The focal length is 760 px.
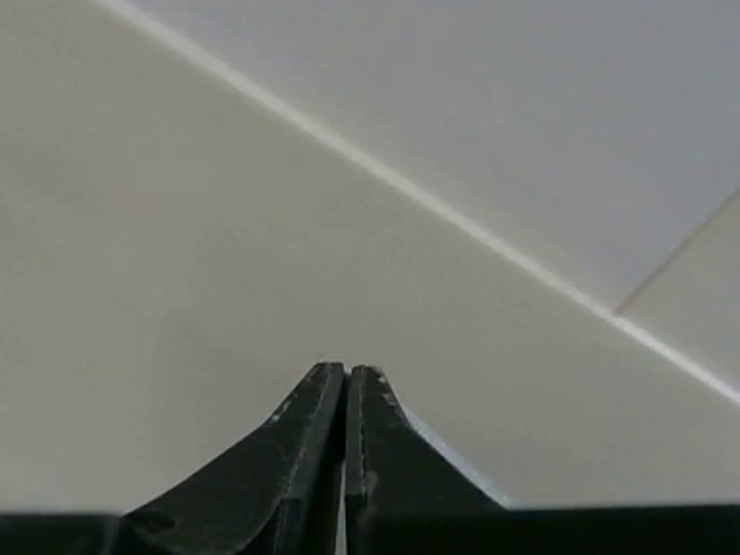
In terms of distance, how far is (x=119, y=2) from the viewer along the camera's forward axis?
396mm

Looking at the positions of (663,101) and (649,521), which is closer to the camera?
(649,521)

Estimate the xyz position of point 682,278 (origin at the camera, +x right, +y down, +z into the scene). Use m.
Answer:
(0.226, 0.001, 0.545)

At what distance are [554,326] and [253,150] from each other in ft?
0.82

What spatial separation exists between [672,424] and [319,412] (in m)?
0.57

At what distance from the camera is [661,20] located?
445mm

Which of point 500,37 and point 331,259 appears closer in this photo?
point 500,37

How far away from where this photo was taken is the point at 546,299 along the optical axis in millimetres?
530

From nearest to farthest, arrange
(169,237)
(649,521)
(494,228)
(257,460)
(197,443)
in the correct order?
1. (649,521)
2. (257,460)
3. (169,237)
4. (494,228)
5. (197,443)

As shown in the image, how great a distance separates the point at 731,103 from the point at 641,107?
6.0cm

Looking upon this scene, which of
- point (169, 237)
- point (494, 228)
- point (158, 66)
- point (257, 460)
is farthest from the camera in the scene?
point (494, 228)

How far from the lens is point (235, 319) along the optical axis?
0.50 m

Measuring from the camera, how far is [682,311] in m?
0.56

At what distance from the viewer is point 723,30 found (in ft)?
1.49

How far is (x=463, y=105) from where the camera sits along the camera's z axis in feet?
1.49

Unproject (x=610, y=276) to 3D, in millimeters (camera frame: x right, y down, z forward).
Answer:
(170, 0, 536)

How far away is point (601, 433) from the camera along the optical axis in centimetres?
60.4

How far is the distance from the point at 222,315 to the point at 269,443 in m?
0.41

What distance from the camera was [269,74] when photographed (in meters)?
0.43

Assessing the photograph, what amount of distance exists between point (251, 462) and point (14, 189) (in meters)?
0.40

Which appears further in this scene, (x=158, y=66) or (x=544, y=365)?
(x=544, y=365)

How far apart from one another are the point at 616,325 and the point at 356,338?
0.633 feet

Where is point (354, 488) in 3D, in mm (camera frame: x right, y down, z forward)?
(-2, 24, 86)
